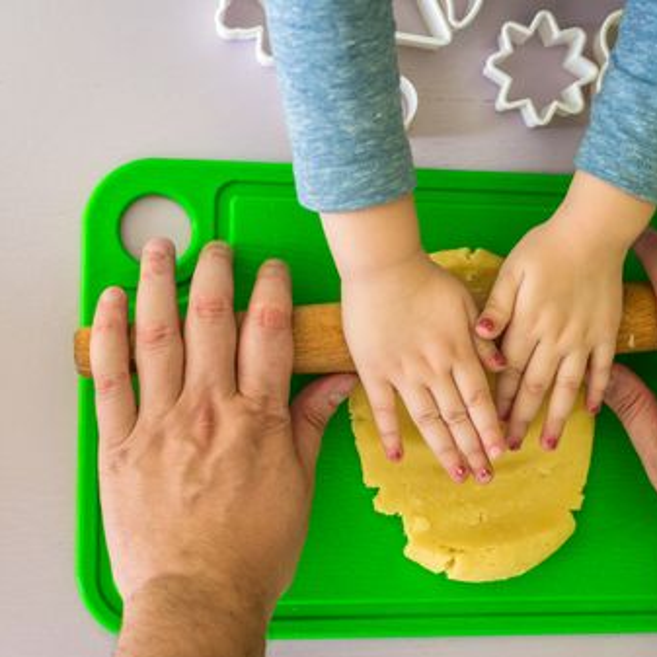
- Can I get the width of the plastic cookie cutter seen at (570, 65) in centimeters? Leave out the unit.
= 5.6
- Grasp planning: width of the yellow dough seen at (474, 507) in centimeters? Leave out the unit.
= 11.4
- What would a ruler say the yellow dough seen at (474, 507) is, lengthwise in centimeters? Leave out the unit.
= 17.1
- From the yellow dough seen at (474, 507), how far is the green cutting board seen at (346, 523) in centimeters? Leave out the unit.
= 6.8
